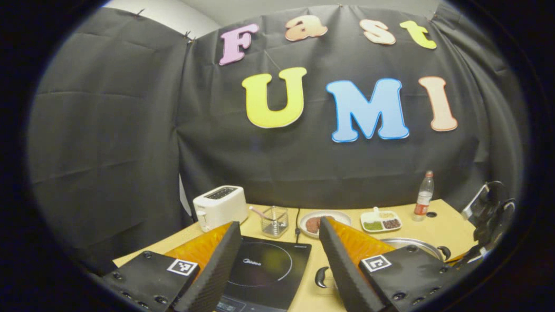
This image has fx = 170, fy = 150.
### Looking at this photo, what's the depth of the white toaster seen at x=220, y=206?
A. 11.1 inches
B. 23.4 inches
B

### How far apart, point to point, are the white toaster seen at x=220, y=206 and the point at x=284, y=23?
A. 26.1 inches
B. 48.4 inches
B

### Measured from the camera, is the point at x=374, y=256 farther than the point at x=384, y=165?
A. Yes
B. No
B

